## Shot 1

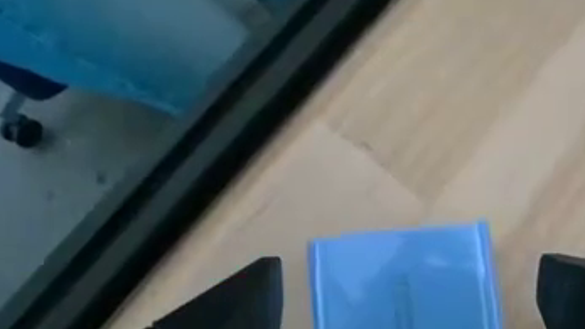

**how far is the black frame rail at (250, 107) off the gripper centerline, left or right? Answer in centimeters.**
4.6 centimeters left to line up with the black frame rail at (250, 107).

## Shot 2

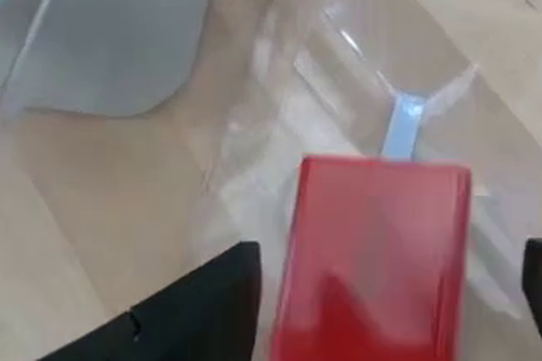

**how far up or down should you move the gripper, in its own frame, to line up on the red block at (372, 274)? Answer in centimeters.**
1.6 centimeters down.

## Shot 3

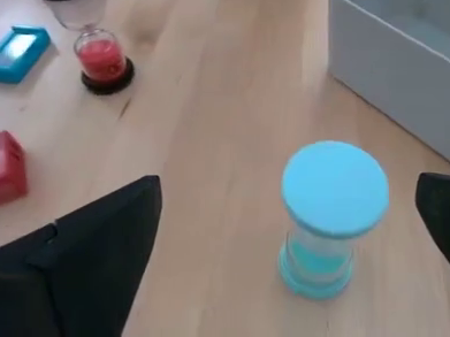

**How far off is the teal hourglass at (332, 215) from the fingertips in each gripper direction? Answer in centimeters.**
1.8 centimeters right, 2.7 centimeters down and 2.9 centimeters forward to get there.

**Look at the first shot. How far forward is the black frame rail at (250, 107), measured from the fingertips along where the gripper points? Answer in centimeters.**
Estimated 7.1 centimeters.

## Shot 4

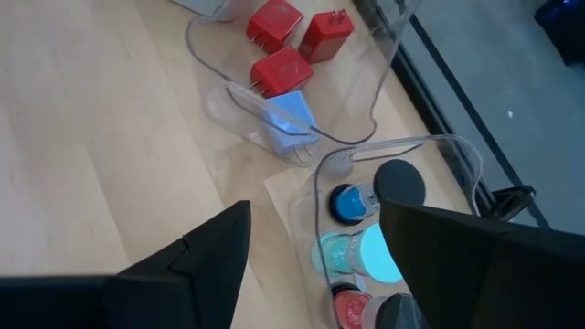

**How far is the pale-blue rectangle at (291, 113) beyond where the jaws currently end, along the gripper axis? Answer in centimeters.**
Approx. 21.6 centimeters.

